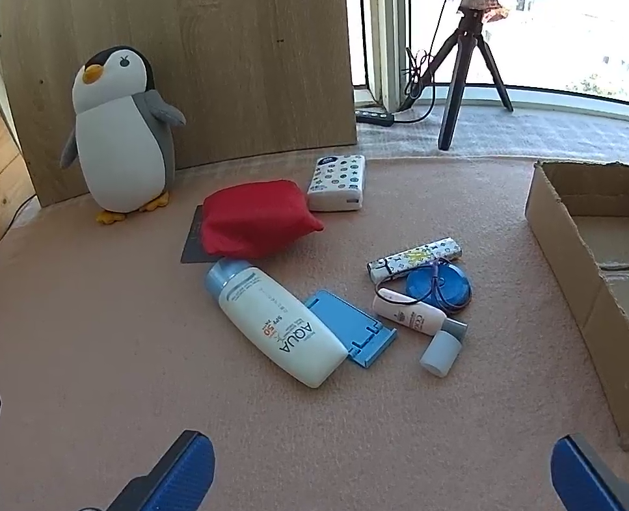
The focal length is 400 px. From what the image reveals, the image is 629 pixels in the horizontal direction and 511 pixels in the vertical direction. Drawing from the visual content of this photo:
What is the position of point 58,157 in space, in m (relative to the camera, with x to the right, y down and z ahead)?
(-0.415, -0.173, 0.545)

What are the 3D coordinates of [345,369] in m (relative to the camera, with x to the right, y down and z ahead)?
(0.021, 0.080, 0.276)

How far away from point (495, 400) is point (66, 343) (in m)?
0.391

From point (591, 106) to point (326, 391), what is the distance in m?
0.653

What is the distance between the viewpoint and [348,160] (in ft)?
1.404

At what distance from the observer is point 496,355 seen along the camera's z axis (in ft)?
0.860

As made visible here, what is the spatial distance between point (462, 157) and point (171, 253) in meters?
0.349

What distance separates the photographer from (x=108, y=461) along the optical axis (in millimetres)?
251

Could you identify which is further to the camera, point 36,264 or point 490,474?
point 36,264

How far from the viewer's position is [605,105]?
555 millimetres

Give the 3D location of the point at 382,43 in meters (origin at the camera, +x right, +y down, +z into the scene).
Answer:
(0.082, -0.301, 0.508)

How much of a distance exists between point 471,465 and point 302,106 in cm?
43.8

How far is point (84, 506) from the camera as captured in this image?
0.225 metres

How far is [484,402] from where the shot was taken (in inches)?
9.35

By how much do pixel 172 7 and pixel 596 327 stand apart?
22.31 inches

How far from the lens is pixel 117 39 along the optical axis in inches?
17.49

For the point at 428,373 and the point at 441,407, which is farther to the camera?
the point at 428,373

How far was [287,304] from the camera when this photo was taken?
29.5cm

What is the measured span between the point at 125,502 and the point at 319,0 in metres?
0.497

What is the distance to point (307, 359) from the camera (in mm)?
265

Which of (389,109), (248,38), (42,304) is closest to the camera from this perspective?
(42,304)

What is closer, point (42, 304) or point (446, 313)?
point (446, 313)

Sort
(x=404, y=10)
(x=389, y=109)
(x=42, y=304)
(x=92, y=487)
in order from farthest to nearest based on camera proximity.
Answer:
(x=389, y=109)
(x=404, y=10)
(x=42, y=304)
(x=92, y=487)
